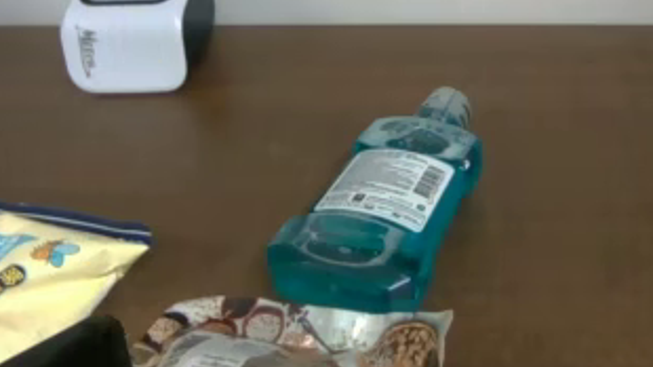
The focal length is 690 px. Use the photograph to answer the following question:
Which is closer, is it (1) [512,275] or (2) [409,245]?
(2) [409,245]

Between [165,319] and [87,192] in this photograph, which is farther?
[87,192]

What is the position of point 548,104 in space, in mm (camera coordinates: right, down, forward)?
(162, -57, 479)

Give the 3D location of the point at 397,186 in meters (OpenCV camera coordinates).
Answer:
(0.037, 0.001, 0.355)

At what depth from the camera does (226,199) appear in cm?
43.0

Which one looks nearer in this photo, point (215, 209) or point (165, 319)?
point (165, 319)

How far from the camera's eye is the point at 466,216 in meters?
0.39

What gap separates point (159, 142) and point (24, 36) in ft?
0.88

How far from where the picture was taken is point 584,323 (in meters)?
0.31

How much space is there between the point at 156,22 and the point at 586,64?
332 mm

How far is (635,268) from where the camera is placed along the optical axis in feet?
1.10

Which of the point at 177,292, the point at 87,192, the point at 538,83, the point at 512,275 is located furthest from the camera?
the point at 538,83

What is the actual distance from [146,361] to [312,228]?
9.0 cm

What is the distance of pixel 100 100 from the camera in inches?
21.87

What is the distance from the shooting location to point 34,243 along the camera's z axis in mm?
353

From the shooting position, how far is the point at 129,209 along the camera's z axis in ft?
1.43

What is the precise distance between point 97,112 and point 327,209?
0.26m

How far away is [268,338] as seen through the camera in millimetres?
314

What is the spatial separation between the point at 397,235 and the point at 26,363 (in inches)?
9.84

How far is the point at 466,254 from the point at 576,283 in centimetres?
5.9

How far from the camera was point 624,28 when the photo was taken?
0.57m

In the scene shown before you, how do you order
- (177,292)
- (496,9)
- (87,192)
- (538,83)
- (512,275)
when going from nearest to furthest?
(512,275) < (177,292) < (87,192) < (538,83) < (496,9)

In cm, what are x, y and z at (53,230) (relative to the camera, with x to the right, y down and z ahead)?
(-12.8, 2.1, 36.3)
